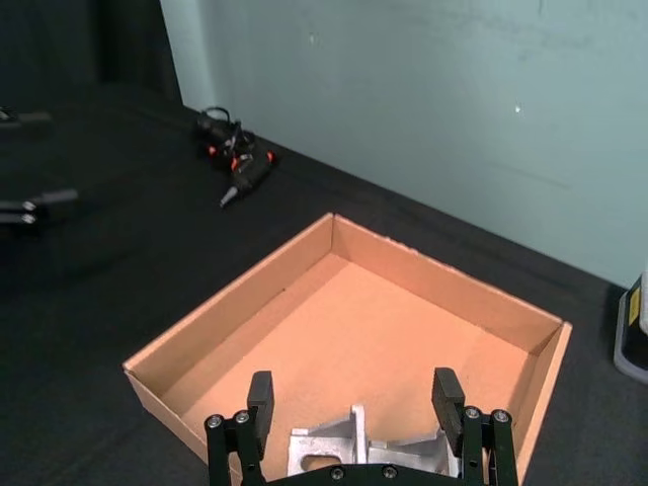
Along the viewing direction, how far away is the box at pixel (244, 305), in m? Return JSON.
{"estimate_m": 0.290}

Quick one: depth of point (197, 51), in m? Return JSON.
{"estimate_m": 0.972}

How far away from the viewer does point (431, 190) sit, in m? Return JSON.
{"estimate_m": 0.757}

